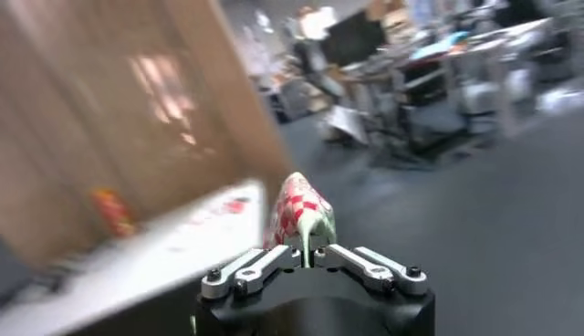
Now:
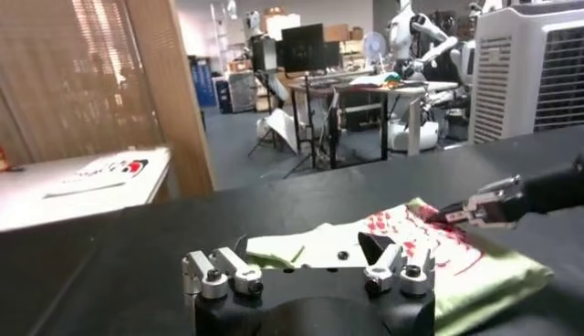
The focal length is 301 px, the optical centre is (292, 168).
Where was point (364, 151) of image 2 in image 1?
[440, 124]
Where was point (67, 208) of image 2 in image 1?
[196, 261]
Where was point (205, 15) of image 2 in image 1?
[242, 38]
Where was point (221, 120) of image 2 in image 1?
[281, 132]
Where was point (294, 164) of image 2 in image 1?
[370, 158]
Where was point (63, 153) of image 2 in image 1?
[169, 205]
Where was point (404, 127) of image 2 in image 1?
[483, 86]
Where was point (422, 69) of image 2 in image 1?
[493, 16]
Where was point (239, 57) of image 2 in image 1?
[284, 67]
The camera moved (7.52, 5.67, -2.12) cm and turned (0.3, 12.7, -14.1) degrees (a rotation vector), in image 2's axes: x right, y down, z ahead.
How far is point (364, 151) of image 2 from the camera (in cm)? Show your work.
Match in image 1: (440, 124)
Lens distortion: small
With the camera's turn undone = (440, 124) rotated by (-0.3, -12.7, 14.1) degrees = (370, 156)
Shift in x = 370 - 364 = 6 px, too small to triangulate
Depth ~ 319.1 cm
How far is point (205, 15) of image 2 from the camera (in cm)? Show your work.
Match in image 1: (242, 38)
Lens distortion: small
With the camera's turn undone = (242, 38) rotated by (-0.3, -12.7, 14.1) degrees = (206, 16)
Shift in x = 206 - 205 = 1 px, too small to triangulate
Depth ~ 622.7 cm
